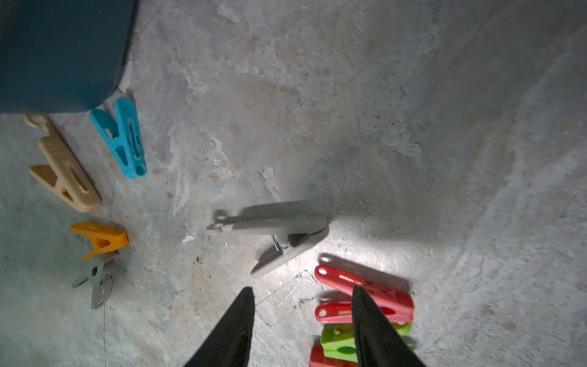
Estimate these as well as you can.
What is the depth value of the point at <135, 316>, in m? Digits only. 0.183
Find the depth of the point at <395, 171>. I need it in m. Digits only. 0.111
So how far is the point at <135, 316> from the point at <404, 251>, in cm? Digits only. 22.8
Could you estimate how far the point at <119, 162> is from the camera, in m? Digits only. 0.142
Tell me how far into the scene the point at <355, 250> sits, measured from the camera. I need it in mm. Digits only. 124
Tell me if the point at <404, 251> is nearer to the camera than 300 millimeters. Yes
